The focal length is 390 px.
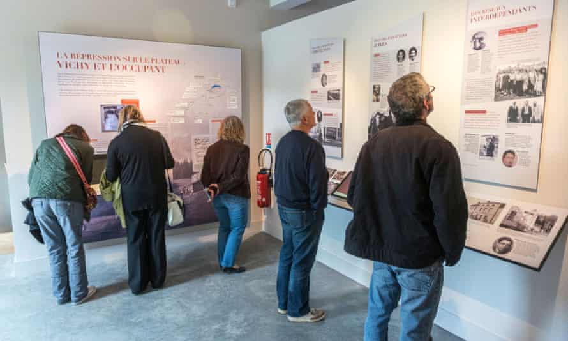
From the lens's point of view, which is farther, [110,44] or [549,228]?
[110,44]

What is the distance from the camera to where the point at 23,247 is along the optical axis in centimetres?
391

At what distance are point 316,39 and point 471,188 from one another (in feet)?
7.15

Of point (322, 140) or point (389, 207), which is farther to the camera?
point (322, 140)

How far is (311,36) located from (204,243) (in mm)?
2662

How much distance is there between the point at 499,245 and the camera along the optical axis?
2.26 metres

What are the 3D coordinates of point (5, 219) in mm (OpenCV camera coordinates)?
(-3751, 666, 5285)

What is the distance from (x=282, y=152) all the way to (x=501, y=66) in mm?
1483

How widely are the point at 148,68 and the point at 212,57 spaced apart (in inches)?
30.1

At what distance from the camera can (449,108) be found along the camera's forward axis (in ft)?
9.16

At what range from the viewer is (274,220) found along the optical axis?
5.04 metres

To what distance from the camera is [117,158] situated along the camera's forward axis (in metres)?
3.16

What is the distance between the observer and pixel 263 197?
488cm

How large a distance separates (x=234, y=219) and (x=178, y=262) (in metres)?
0.92

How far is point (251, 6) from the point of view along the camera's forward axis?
489 cm

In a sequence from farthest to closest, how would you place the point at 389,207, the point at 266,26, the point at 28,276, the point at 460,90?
the point at 266,26, the point at 28,276, the point at 460,90, the point at 389,207

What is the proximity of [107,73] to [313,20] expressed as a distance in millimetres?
2197

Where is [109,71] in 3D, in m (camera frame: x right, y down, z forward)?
(-1.81, -1.03, 4.08)

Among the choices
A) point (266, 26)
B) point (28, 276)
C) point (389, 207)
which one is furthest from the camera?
point (266, 26)

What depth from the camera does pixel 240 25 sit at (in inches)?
191

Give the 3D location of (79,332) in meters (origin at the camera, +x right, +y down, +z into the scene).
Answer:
(-1.47, 1.17, 2.83)

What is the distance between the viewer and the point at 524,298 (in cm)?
245

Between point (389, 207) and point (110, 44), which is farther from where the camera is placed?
point (110, 44)
